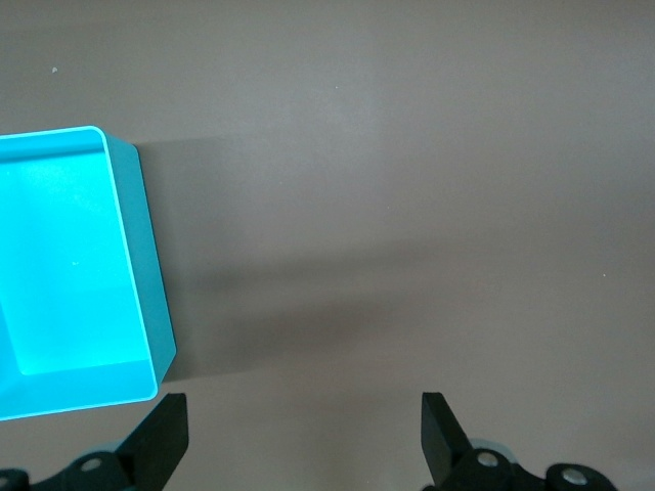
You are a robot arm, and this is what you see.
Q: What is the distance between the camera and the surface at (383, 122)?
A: approx. 51.4 cm
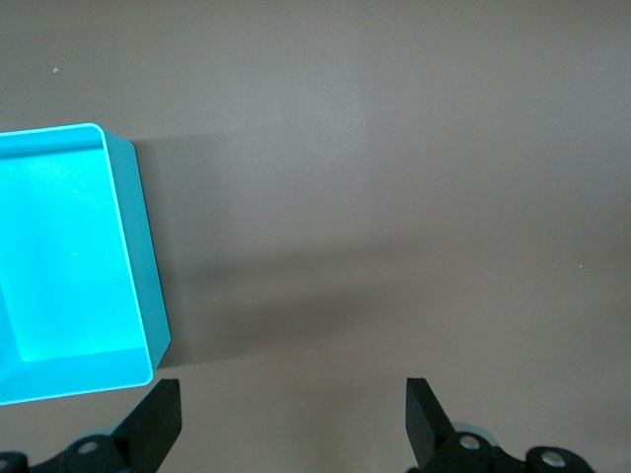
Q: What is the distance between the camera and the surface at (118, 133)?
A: approx. 50.4 cm
